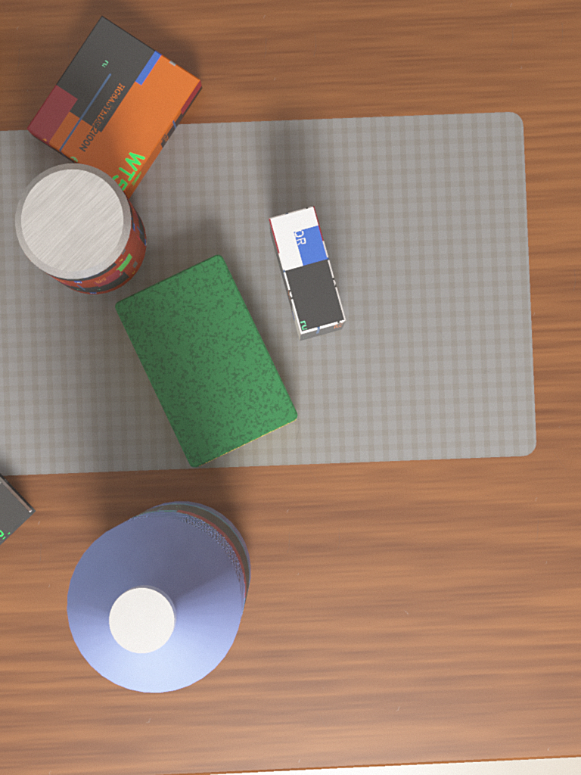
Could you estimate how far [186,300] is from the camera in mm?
1124

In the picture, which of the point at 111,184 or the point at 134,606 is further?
the point at 111,184

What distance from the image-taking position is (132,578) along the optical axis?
879 millimetres

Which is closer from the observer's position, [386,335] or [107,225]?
[107,225]

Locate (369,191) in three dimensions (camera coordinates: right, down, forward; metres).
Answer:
(0.050, -0.124, 1.166)

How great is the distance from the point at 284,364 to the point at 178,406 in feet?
0.26

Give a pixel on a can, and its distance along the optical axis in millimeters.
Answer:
(81,228), 1043 millimeters

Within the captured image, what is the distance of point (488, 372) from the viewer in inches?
45.78

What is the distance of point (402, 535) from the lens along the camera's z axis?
45.69 inches

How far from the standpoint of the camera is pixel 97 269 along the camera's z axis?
1.04 metres

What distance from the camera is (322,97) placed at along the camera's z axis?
3.831 feet

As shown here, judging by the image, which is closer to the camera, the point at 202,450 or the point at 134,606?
the point at 134,606

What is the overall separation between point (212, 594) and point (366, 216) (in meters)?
0.35

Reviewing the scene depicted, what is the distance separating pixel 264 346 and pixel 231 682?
0.703 feet

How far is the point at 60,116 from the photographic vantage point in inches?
44.76

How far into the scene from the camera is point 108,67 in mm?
1138

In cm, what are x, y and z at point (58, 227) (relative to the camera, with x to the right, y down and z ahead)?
(-13.1, -9.1, 104.3)

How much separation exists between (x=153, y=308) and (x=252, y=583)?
185 millimetres
